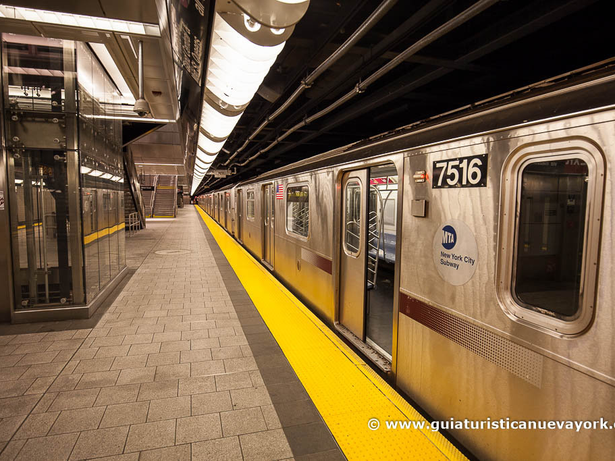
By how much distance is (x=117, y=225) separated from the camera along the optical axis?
7421 mm

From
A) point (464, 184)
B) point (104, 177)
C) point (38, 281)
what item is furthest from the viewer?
point (104, 177)

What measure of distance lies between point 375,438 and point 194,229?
55.7ft

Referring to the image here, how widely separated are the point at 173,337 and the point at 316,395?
2136 mm

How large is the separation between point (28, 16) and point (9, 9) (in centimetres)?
16

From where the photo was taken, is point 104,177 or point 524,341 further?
point 104,177

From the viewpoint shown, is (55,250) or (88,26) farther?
(55,250)

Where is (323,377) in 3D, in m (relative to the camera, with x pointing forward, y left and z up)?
(3.09, -0.14, -1.31)

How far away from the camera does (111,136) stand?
6.67 metres

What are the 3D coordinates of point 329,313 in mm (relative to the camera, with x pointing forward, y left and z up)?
(4477, -289, -1071)

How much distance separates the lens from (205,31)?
2.04 metres

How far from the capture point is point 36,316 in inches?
184

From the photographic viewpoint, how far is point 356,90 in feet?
12.1

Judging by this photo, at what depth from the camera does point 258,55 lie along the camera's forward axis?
99.4 inches

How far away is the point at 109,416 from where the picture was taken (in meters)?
2.64

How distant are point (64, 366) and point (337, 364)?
2.65 m

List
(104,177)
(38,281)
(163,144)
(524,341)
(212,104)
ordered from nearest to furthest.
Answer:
1. (524,341)
2. (212,104)
3. (38,281)
4. (104,177)
5. (163,144)

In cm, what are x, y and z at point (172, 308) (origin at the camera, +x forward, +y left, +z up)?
(532, 205, -118)

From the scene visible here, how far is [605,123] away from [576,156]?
18cm

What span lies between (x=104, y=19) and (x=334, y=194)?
3218 mm

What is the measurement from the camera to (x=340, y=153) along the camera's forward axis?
4303 millimetres

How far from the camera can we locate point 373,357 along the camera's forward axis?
3399 mm
